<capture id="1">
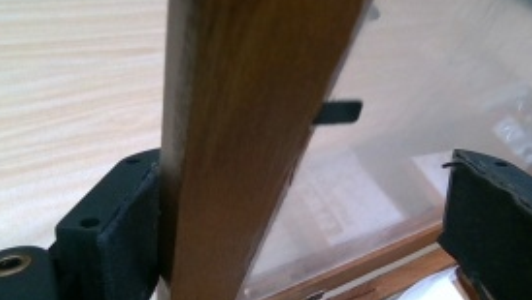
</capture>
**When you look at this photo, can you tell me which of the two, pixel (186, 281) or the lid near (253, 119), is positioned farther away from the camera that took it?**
Pixel (186, 281)

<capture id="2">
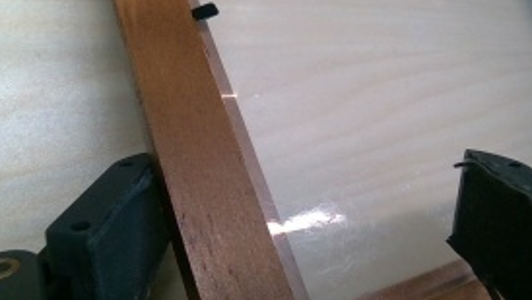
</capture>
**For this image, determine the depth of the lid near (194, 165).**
7.6 cm

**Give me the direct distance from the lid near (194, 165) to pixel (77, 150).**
5.1 cm

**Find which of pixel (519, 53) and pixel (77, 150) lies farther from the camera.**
Pixel (519, 53)

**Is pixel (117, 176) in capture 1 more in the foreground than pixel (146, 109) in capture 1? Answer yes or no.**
Yes

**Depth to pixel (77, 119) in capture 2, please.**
11.4 cm

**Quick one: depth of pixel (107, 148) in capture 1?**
23.0 cm

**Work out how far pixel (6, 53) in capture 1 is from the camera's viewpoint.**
26.1 cm

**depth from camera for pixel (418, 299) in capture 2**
7.7 cm

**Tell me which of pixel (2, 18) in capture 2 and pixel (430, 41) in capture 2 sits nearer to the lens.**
Pixel (2, 18) in capture 2

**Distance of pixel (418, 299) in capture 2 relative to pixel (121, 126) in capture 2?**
8.7 cm

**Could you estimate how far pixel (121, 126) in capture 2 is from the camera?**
11.8 cm

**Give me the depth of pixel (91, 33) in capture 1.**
29.2 cm

